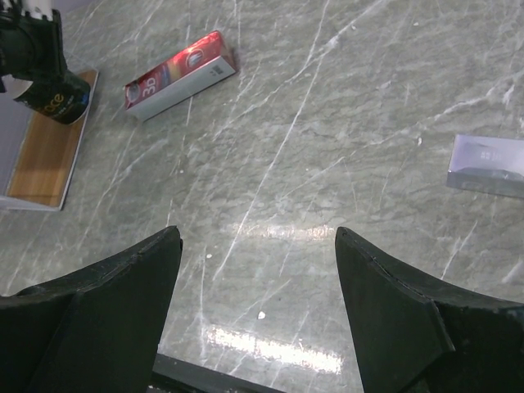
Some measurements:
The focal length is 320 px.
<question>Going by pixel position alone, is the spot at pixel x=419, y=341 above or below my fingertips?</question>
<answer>below</answer>
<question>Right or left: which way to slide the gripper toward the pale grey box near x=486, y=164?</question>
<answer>right</answer>
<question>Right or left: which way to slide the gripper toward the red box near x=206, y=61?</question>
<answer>left</answer>
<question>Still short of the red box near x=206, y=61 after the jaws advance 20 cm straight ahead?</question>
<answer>yes</answer>
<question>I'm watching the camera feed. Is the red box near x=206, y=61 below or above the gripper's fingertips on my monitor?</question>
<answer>above</answer>
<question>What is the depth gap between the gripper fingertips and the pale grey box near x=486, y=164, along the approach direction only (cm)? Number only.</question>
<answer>11.6</answer>
